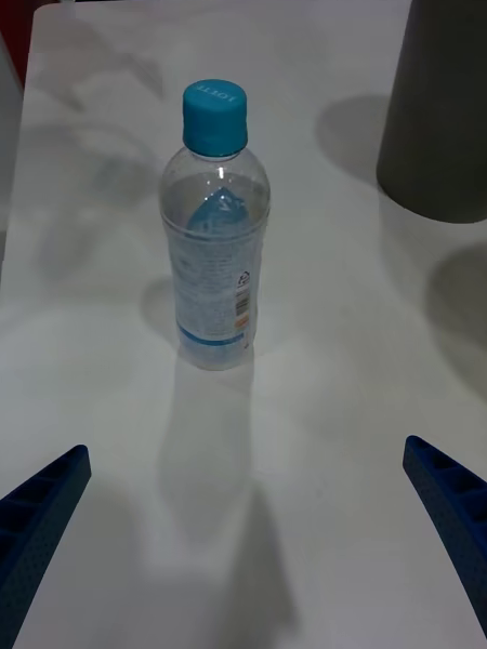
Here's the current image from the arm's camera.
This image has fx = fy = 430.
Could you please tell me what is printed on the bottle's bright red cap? The cap is teal, not red.
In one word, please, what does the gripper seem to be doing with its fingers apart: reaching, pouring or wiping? Reaching
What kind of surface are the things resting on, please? A smooth, white surface.
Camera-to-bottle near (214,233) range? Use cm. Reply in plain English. Looks like 23.2 cm.
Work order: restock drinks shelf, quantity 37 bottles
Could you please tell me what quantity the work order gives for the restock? The work order gives a quantity of 37 bottles.
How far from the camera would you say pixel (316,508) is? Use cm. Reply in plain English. It's 29.6 cm away.
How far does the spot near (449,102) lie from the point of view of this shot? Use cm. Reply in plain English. It's about 37.9 cm away.
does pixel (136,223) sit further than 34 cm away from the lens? Yes.
